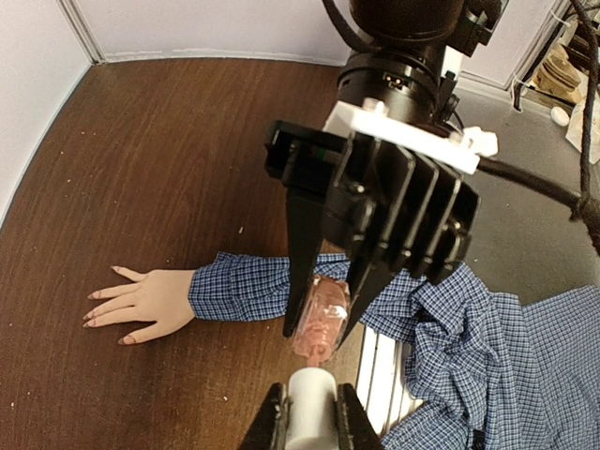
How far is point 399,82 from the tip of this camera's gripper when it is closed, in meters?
0.15

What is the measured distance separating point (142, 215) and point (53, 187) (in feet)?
0.77

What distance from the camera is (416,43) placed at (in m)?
0.12

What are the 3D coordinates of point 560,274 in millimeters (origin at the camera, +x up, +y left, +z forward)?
(-65, -417, 405)

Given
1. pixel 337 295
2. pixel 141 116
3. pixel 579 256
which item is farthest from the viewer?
pixel 141 116

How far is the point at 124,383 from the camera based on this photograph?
34.6 centimetres

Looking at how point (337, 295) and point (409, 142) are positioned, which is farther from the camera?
point (337, 295)

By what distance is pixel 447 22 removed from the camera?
0.11m

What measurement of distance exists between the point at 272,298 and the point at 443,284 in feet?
0.66

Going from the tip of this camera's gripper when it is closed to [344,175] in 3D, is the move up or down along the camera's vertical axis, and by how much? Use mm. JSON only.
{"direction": "up", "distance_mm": 67}

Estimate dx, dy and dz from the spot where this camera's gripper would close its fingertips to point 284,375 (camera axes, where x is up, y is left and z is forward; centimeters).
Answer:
(-11.9, 3.0, 26.7)

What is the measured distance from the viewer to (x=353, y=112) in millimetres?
77

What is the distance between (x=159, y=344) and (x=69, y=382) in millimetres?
174

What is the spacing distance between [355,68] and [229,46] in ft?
1.94

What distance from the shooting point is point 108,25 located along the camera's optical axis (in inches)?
21.19

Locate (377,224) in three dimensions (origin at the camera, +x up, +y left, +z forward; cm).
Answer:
(0.2, -1.4, 6.4)

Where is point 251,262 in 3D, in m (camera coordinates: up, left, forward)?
(-0.031, 0.065, 0.356)

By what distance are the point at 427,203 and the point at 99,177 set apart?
565 mm

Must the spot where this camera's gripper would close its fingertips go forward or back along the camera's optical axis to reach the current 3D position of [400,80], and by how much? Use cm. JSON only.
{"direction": "forward", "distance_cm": 5.0}

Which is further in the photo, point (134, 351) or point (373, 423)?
point (134, 351)

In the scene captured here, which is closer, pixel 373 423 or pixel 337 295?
pixel 337 295

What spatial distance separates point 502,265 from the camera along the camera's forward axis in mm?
410

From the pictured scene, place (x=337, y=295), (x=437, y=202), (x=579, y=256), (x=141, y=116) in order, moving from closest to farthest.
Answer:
(x=437, y=202)
(x=337, y=295)
(x=579, y=256)
(x=141, y=116)

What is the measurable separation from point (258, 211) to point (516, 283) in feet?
1.31

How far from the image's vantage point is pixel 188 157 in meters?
0.47

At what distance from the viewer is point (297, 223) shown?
14.2 centimetres

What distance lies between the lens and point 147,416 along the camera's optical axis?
0.33m
